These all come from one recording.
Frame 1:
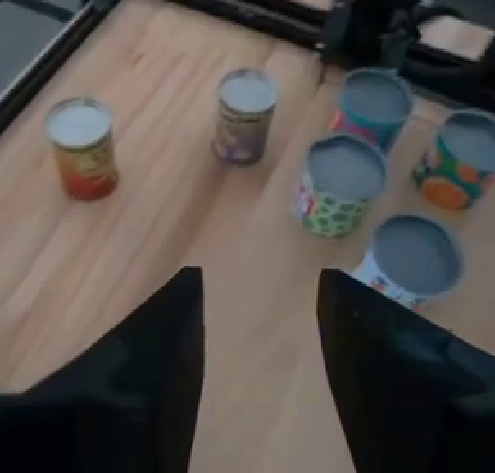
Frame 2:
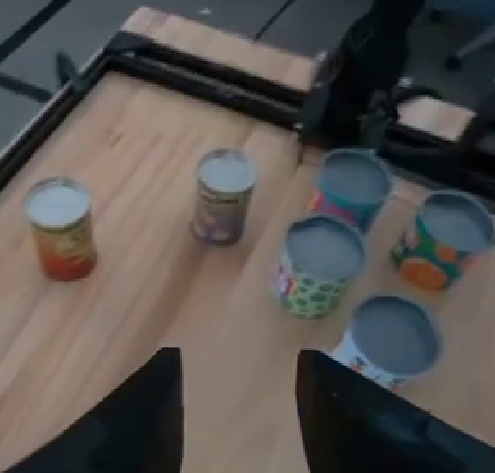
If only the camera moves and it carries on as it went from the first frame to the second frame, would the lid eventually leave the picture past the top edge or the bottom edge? the bottom edge
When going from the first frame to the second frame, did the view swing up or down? up
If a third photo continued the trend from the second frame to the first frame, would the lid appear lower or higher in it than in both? higher
